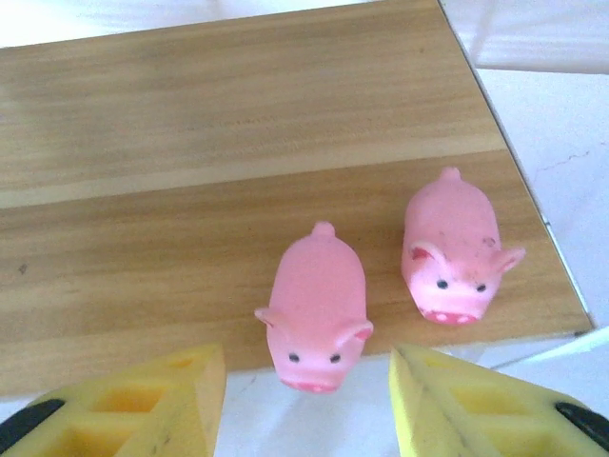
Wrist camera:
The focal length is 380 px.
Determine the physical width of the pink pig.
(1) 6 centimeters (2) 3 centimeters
2
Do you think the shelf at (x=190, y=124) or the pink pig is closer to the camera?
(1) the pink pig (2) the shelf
1
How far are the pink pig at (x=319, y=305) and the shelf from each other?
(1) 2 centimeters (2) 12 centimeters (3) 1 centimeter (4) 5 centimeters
2
